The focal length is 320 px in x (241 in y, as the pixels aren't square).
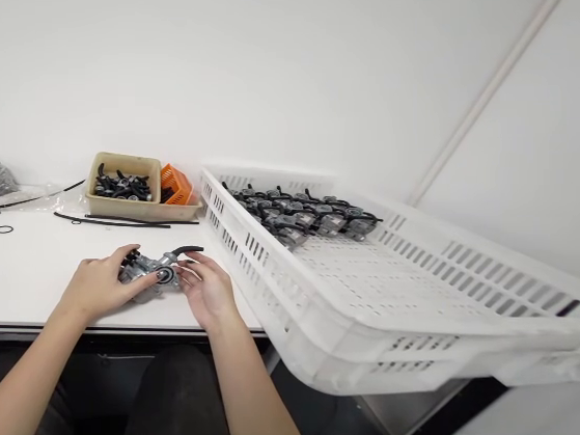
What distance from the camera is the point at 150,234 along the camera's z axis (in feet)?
1.94

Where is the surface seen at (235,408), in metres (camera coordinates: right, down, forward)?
(-0.056, 0.249, 0.349)

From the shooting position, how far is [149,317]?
39.2 cm

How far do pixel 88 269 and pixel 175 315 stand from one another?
0.14 m

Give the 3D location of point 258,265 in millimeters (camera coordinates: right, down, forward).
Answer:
(-48, 93, 501)

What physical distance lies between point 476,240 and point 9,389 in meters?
0.75

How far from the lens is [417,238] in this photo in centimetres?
80.3

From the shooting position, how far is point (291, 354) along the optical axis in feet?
1.37

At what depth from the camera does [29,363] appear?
0.26m

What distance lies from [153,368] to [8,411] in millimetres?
449

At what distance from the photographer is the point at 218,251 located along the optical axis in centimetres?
61.3

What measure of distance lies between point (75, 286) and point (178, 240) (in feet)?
0.94

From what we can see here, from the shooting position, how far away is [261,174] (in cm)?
87.8

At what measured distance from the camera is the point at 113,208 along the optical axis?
0.58 metres

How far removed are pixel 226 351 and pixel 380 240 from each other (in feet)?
1.92

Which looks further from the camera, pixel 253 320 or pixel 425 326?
pixel 253 320

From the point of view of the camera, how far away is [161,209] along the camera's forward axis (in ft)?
2.06

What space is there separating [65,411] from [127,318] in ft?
1.06

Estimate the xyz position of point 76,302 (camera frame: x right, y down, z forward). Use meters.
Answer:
(-0.230, 0.131, 0.319)
